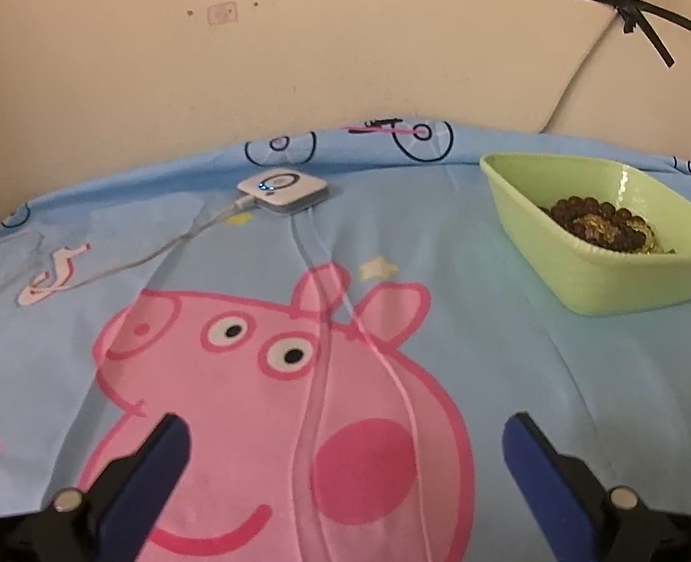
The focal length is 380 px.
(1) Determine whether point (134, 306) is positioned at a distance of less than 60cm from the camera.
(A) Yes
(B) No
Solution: A
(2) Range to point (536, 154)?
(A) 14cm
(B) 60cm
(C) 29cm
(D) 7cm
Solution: C
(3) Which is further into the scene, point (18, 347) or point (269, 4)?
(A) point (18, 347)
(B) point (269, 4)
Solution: B
